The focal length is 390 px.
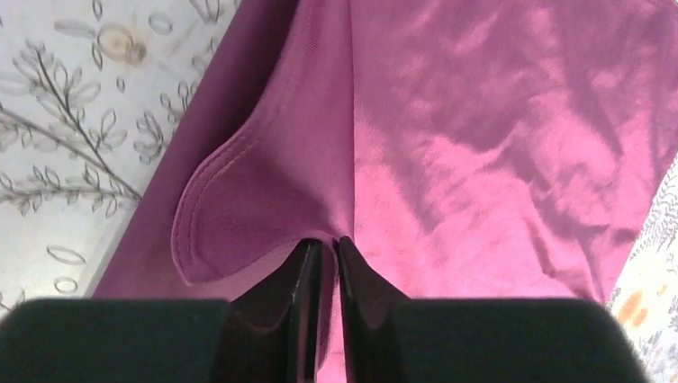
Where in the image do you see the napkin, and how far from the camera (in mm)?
(490,124), 191 mm

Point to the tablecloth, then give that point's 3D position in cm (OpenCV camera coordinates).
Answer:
(40, 151), at (-8.7, -1.2, 11.0)

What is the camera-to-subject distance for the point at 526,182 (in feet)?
0.721

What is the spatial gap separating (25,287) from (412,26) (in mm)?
164

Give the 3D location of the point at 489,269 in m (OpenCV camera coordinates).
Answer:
(0.091, 0.047, 0.235)

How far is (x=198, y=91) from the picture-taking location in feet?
0.409

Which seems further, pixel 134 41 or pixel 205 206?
pixel 205 206

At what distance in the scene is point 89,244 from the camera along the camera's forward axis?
12.6 centimetres

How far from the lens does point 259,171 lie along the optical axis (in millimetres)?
142

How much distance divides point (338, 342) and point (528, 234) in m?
0.134

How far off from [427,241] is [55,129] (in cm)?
16.3

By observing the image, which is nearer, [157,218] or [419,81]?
[157,218]

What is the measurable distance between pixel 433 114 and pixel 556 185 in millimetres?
115

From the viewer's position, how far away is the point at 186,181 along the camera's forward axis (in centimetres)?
13.3

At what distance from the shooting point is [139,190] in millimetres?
127

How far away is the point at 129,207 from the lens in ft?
0.418

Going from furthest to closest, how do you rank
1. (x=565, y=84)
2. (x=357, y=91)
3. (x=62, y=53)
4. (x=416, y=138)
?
(x=565, y=84) → (x=416, y=138) → (x=357, y=91) → (x=62, y=53)

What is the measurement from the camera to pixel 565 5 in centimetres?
18.9

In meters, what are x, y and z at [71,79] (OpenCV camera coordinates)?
(-0.076, -0.032, 0.108)
